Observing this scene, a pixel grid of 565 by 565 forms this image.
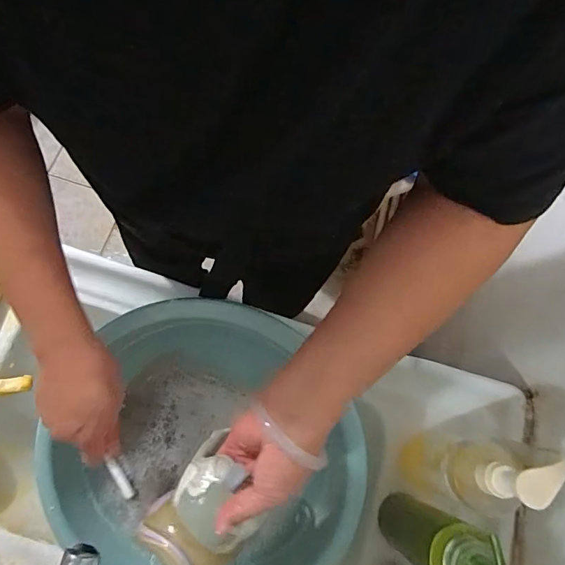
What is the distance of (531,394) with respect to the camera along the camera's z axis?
1.894ft

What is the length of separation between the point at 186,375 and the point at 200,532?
0.24 m

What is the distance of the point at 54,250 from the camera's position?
35.7 cm

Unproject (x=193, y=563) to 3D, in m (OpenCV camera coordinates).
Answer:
(-0.073, 0.224, 0.339)

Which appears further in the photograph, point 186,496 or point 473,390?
point 473,390

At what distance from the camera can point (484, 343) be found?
0.66m

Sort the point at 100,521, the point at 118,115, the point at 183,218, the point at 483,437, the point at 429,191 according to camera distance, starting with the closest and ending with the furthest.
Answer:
the point at 429,191 → the point at 118,115 → the point at 183,218 → the point at 100,521 → the point at 483,437

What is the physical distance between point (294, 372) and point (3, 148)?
0.30m

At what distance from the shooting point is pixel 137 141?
1.314ft

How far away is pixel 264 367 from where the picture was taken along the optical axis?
0.55 m

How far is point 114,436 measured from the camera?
0.40m

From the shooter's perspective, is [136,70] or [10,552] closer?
[136,70]

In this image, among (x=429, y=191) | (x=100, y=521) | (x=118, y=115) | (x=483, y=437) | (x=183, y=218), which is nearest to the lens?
(x=429, y=191)

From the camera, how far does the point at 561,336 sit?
0.56 metres

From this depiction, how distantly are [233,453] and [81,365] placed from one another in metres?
0.15

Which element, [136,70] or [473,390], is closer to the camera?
[136,70]

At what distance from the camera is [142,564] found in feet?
1.67

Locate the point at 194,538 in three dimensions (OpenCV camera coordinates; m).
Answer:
(-0.073, 0.207, 0.346)

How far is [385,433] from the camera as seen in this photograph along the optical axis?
0.58 metres

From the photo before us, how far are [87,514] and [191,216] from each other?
0.38 m

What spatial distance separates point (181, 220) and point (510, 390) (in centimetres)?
46.0

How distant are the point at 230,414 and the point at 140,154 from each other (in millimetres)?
349

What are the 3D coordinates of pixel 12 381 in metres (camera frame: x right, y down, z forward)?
(-0.347, 0.126, 0.516)
